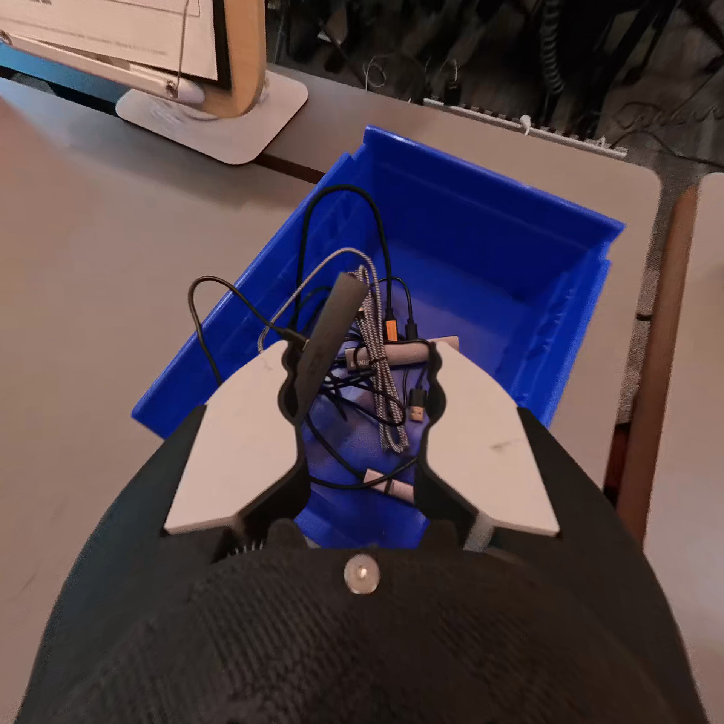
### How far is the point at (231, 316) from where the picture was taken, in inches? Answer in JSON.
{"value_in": 8.3}

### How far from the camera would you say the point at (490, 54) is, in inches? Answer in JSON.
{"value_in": 59.2}

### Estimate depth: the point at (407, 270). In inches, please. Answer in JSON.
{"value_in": 12.7}

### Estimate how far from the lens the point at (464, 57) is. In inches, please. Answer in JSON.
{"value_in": 58.4}

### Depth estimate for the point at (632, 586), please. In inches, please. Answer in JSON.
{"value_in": 2.1}

